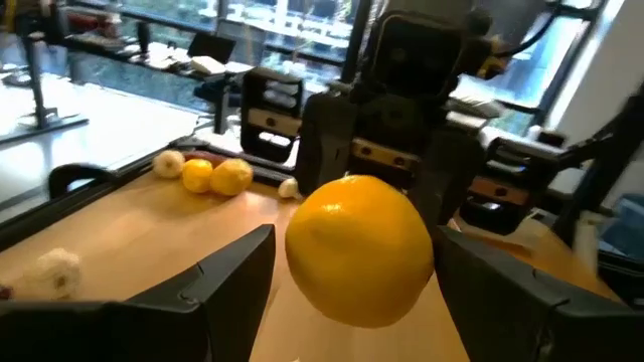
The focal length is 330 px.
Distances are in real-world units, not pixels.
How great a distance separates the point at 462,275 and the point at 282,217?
44.7 cm

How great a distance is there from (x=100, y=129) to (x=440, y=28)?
3.210 meters

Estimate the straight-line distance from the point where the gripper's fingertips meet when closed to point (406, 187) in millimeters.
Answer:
99

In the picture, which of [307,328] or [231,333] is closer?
[231,333]

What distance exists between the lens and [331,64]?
3109 millimetres

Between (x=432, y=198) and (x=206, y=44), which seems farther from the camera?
(x=206, y=44)

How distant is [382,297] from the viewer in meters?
0.099

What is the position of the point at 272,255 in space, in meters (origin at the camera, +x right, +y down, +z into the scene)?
(-0.017, 0.022, 0.102)

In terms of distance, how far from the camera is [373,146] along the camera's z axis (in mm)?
190

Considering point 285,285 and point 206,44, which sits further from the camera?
point 206,44

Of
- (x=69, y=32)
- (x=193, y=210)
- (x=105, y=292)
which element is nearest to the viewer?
(x=105, y=292)

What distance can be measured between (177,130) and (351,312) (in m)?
3.323

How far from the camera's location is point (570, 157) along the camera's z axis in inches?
19.80

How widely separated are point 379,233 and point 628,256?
2.540 feet

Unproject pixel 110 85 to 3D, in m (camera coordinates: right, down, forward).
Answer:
(-2.241, -1.027, 3.366)

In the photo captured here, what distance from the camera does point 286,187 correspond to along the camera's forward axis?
57.4cm

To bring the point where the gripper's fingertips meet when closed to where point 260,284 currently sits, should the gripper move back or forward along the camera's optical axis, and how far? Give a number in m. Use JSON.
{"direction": "back", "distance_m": 0.019}

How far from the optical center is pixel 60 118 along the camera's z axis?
2693 mm

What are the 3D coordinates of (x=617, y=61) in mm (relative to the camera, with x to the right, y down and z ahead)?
(2138, -896, 2361)

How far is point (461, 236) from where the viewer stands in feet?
0.307

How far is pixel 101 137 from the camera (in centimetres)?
256.6

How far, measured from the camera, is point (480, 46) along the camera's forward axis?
0.547 feet

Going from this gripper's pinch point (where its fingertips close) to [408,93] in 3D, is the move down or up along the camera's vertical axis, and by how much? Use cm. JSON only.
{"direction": "up", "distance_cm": 7.2}

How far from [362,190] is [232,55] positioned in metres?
2.417

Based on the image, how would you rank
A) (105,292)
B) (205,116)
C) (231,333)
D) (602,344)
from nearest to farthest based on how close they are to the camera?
(602,344) → (231,333) → (105,292) → (205,116)

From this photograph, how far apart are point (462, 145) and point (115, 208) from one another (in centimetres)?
45.9

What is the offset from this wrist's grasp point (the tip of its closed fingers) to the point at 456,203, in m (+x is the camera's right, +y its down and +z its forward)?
(0.057, -0.009, 0.056)
